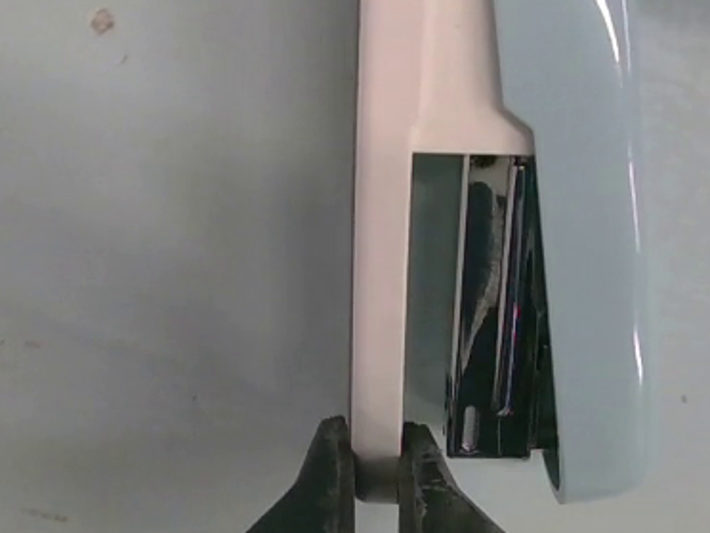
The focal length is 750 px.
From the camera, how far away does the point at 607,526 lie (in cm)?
15.9

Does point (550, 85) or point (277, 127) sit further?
point (277, 127)

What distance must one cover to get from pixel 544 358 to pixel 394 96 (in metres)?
0.049

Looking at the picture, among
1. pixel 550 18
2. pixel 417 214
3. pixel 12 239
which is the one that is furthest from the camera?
pixel 12 239

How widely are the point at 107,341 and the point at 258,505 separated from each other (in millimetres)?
48

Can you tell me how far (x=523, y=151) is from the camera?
112 millimetres

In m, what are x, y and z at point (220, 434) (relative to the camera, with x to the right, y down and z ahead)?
(-0.029, 0.036, 0.158)

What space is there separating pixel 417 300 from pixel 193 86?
2.23 inches

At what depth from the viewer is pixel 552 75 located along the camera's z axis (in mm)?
107

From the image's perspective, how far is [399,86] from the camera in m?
0.109

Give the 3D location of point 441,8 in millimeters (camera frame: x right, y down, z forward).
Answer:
(12, -36, 107)

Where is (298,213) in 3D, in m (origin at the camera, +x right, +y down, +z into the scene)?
(-0.011, -0.010, 0.145)

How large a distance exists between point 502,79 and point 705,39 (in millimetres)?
51

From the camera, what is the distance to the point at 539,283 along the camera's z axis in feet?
0.394

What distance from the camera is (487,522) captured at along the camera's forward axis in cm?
8.7

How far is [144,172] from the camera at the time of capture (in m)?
0.145

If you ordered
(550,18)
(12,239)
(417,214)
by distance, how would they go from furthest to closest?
(12,239)
(417,214)
(550,18)

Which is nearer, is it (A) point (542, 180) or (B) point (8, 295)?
(A) point (542, 180)

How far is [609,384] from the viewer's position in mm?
118

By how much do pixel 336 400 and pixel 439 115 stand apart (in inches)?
2.71

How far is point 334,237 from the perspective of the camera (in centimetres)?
14.6

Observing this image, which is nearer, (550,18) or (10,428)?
(550,18)

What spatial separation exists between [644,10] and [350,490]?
3.84 inches
